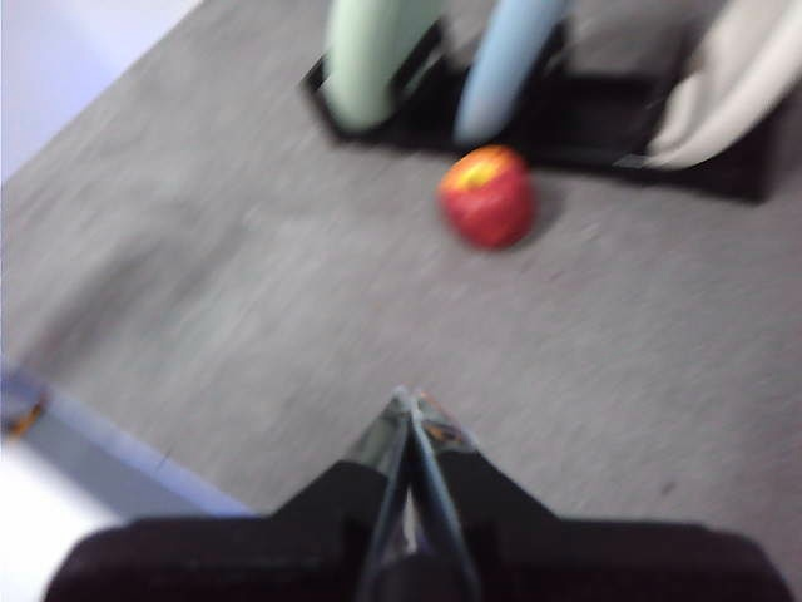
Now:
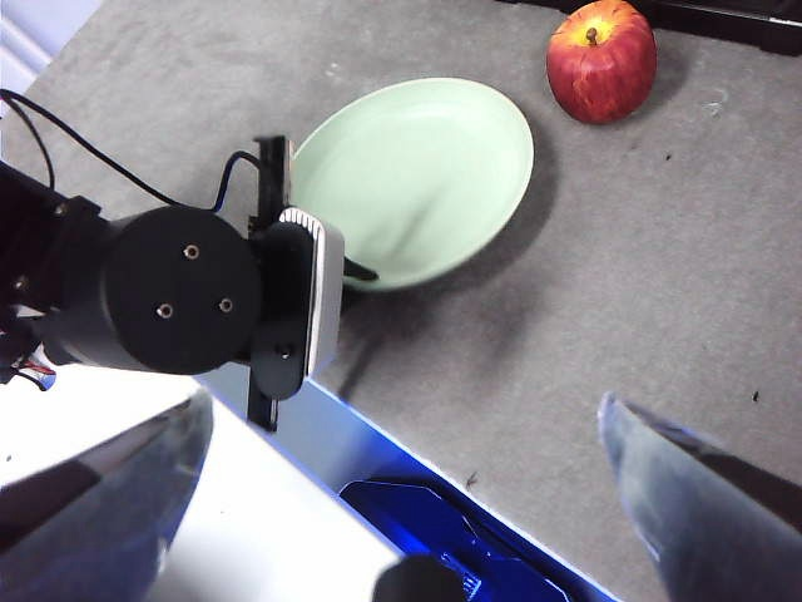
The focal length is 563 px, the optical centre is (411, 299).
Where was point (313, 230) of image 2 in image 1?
moved
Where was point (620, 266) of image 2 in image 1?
[527, 378]
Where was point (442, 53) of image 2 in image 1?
[352, 197]
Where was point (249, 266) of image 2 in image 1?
moved
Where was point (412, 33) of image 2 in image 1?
[324, 182]
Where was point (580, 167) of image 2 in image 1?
[482, 290]
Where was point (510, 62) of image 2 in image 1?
[412, 203]
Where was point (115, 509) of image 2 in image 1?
on the gripper
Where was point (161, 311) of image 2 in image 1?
moved
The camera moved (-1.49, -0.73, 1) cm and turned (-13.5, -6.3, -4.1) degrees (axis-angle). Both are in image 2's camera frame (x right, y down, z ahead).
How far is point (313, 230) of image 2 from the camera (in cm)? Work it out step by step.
Same point in image 1: it moved, so can't triangulate
Estimated depth ≈ 23.3 cm
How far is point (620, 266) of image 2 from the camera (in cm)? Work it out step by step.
Same point in image 1: (527, 378)
Lens distortion: small
With the camera's turn undone = (527, 378) rotated by (13.5, 6.3, 4.1) degrees = (591, 256)
Disparity in x = 591 - 620 = -29 px
Pixels from centre = 591 - 411 = 180 px
Depth = (focal length × move right - pixels from centre × move ahead) / disparity = (563 × (-1.49) - 180 × 1) / (-29) = (-838.87 - 180) / (-29) = -1018.87 / (-29) = 35.1 cm
